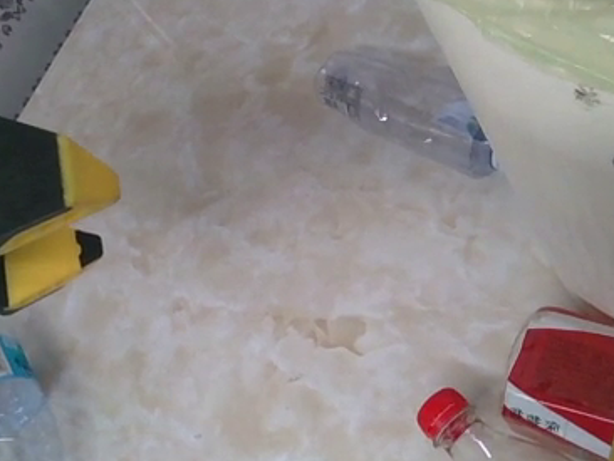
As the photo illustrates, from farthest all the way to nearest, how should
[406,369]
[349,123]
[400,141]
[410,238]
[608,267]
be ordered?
1. [349,123]
2. [400,141]
3. [410,238]
4. [406,369]
5. [608,267]

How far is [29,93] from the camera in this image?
0.858 meters

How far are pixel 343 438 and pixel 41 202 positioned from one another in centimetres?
25.5

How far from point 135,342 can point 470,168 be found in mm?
301

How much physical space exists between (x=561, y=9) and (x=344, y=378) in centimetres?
34.2

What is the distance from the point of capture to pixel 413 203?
492 millimetres

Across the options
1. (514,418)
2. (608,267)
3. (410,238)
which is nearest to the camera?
(608,267)

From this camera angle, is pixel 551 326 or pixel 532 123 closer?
pixel 532 123

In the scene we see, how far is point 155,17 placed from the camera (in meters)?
0.758

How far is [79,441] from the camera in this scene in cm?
52.0

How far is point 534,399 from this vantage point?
0.333 m

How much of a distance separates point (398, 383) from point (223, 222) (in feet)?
0.697

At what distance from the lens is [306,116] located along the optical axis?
58.0cm

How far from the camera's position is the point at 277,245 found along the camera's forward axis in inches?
20.76

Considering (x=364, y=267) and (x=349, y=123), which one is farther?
(x=349, y=123)

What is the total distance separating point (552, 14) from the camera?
0.148 m

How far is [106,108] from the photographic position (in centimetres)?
71.4

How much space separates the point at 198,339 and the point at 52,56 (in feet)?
1.825

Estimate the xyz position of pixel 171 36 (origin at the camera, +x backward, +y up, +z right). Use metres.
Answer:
(-0.728, 0.218, -0.152)

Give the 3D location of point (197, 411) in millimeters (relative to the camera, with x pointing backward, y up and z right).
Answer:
(-488, -133, -81)

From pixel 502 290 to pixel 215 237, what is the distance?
242 millimetres

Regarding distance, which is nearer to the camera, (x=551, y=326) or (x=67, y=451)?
(x=551, y=326)

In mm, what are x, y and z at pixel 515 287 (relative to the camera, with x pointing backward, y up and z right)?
(-431, -36, 134)
